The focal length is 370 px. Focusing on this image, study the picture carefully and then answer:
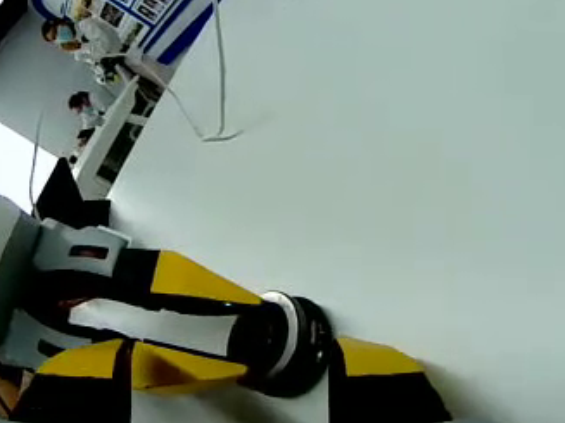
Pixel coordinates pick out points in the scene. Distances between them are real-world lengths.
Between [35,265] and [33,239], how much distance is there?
0.052 ft

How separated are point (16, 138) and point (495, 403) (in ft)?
14.540

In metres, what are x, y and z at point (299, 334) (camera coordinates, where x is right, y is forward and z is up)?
(0.007, 0.126, -0.044)

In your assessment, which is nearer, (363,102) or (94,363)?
(94,363)

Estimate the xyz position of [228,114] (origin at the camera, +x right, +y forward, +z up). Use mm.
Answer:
(-51, 344, 94)

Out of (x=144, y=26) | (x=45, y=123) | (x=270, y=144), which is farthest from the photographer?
(x=45, y=123)

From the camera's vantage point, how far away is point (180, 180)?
35.9 cm

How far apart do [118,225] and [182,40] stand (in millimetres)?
3127

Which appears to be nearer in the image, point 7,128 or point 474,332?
point 474,332

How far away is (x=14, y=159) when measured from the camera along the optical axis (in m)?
3.243

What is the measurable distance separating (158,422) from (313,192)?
0.164 meters

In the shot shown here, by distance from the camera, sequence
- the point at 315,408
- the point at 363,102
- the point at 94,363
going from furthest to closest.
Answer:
1. the point at 363,102
2. the point at 315,408
3. the point at 94,363

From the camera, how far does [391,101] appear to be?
0.570 ft

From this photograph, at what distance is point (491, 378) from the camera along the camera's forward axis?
0.084 meters

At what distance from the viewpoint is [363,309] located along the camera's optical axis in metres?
0.133

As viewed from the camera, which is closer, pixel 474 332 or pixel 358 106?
pixel 474 332

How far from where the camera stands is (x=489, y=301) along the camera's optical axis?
0.097m

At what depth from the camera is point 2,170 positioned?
3.167m

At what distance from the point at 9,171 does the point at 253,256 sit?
13.968 feet

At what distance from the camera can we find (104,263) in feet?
0.505

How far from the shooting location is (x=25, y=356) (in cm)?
13.5

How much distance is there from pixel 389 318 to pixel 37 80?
4492 millimetres

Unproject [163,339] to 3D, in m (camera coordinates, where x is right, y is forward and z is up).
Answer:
(-0.079, 0.231, -0.089)
